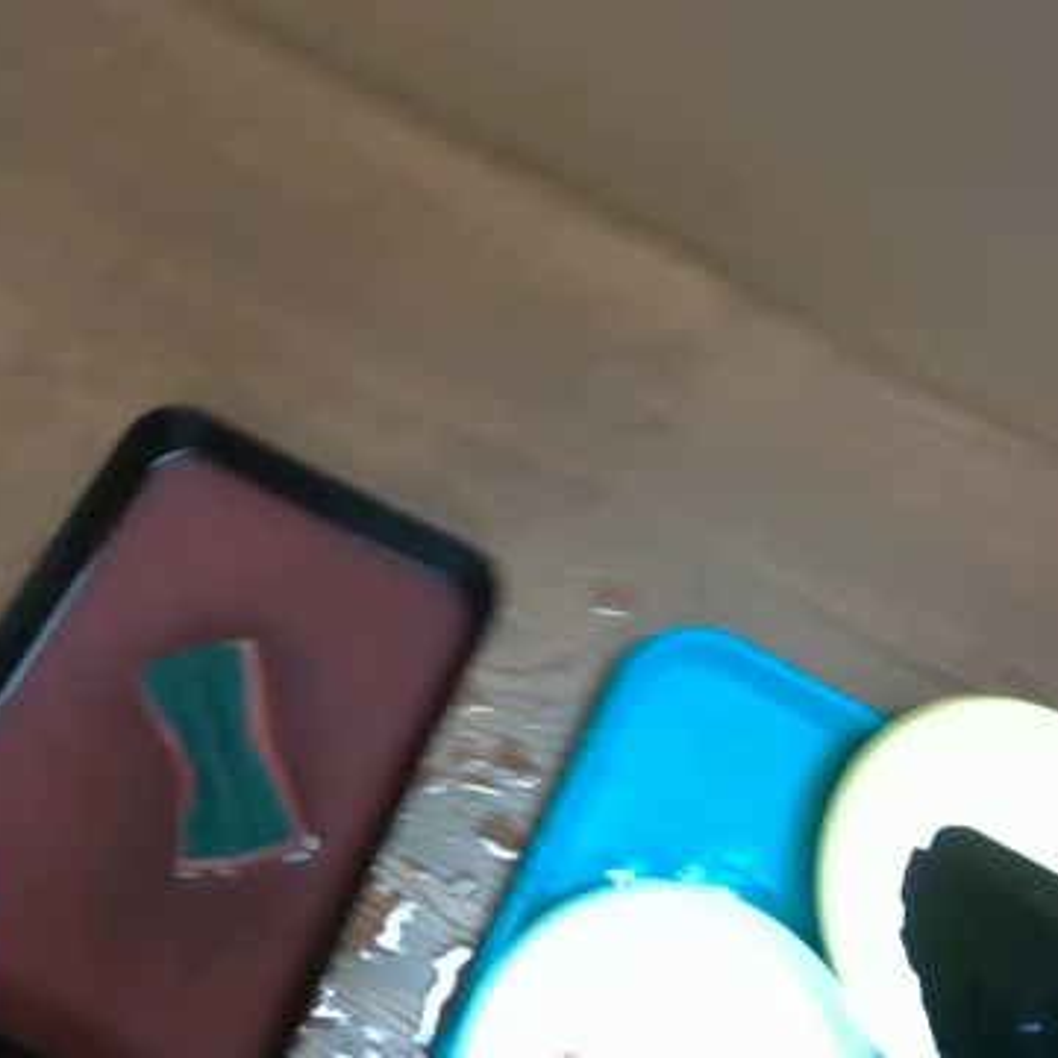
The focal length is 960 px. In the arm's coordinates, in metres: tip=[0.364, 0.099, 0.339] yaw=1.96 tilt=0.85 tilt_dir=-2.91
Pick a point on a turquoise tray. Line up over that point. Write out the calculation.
Turquoise tray: at (686, 733)
Where the gripper would land: (306, 899)
Error right in the image: about 0.175 m
Error up in the image: about 0.076 m
Image right, in the arm's axes = (cos(yaw), sin(yaw)) = (cos(1.96), sin(1.96)) = (-0.379, 0.925)
Image up, in the arm's axes = (-sin(yaw), cos(yaw)) = (-0.925, -0.379)
Move = error right * image right + error up * image up = 0.175 * (-0.379, 0.925) + 0.076 * (-0.925, -0.379) = (-0.137, 0.133) m
New position = tip + move = (0.364, 0.099) + (-0.137, 0.133) = (0.227, 0.232) m
Distance to move = sqrt((-0.137)^2 + 0.133^2) = 0.191 m
Already lined up (within 0.02 m)? 0.191 >= 0.02, so no
